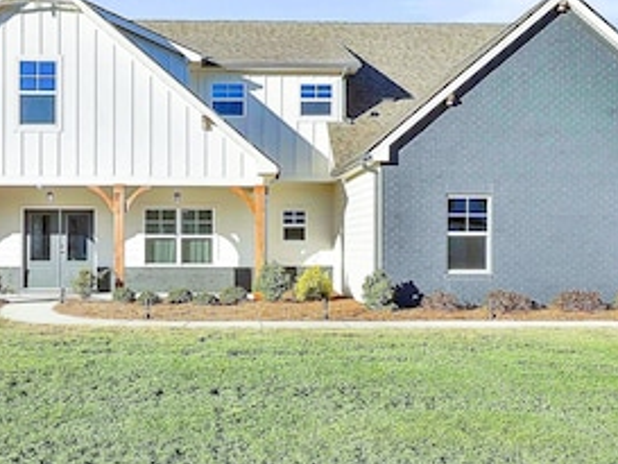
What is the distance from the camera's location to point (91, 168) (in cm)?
2080

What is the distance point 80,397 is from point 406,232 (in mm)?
10805

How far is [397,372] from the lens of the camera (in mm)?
11688

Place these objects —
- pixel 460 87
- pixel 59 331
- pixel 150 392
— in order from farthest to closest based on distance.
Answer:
pixel 460 87
pixel 59 331
pixel 150 392

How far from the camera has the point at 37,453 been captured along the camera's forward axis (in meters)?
7.54

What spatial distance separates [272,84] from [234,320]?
859cm

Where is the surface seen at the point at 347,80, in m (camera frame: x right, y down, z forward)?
(1.06, -4.26, 25.49)

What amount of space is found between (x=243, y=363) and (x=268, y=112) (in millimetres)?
12984

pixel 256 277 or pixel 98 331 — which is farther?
pixel 256 277

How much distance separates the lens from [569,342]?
14.8 m

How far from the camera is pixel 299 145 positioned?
24.1 meters

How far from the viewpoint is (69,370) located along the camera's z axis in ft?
37.5

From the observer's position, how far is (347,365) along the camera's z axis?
12171 millimetres

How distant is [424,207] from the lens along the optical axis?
1948cm

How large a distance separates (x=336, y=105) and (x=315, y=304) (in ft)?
21.9

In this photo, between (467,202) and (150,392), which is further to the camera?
(467,202)

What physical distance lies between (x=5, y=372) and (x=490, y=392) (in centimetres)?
583

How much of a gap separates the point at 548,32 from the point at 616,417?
39.9ft

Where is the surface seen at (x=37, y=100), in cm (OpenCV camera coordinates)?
(-632, -305, 2069)

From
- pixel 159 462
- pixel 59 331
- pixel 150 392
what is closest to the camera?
pixel 159 462

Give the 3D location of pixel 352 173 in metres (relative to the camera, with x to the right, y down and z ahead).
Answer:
(0.99, -1.39, 21.44)

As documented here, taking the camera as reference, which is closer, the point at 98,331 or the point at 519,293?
the point at 98,331

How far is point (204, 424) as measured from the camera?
339 inches
